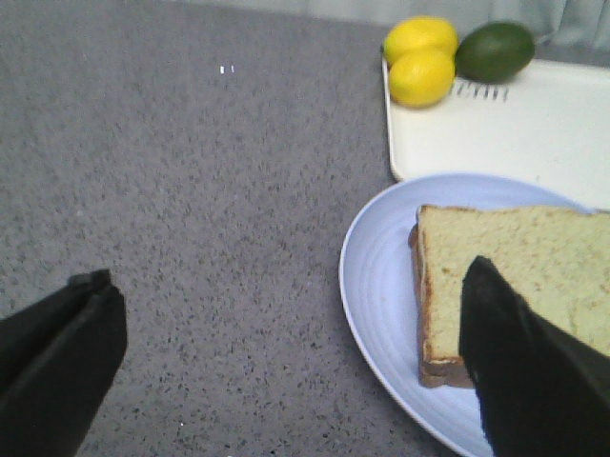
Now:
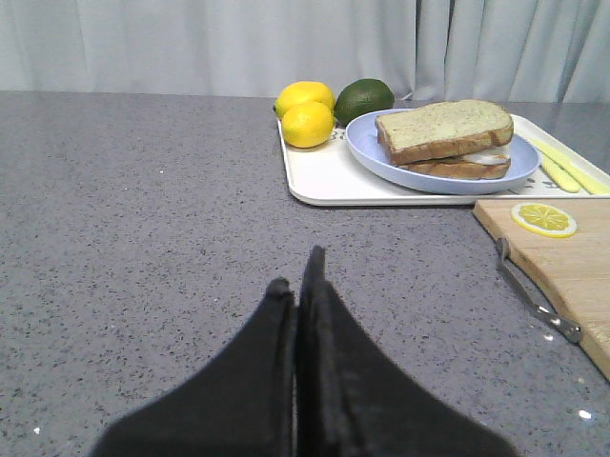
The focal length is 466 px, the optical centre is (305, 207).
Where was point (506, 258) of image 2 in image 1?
out of view
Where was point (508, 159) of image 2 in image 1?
out of view
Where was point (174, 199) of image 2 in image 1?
[256, 163]
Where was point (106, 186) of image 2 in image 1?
[182, 134]
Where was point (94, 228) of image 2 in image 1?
[166, 193]
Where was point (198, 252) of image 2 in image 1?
[278, 245]
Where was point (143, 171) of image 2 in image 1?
[223, 119]
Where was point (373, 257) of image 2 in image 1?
hidden
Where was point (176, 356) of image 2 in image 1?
[244, 396]
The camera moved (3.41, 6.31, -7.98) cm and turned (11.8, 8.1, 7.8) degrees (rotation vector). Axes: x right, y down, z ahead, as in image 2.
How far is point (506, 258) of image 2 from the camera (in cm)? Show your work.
Match in image 1: out of view, so can't triangulate
Depth ≈ 41.8 cm
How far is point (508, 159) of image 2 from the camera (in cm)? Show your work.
Match in image 1: out of view, so can't triangulate
Depth ≈ 53.5 cm
